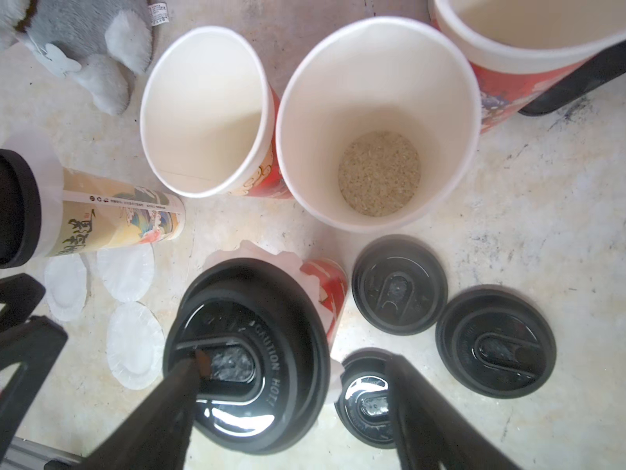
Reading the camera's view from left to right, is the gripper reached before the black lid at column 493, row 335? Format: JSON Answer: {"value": "yes"}
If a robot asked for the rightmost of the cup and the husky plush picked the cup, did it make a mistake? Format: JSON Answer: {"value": "no"}
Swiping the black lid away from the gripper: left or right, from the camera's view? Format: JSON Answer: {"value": "right"}
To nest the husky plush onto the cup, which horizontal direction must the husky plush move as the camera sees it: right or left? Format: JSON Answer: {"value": "right"}
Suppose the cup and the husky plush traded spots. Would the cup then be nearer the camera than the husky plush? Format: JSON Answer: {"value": "no"}
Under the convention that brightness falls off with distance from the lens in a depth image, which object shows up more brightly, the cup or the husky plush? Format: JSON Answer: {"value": "the cup"}
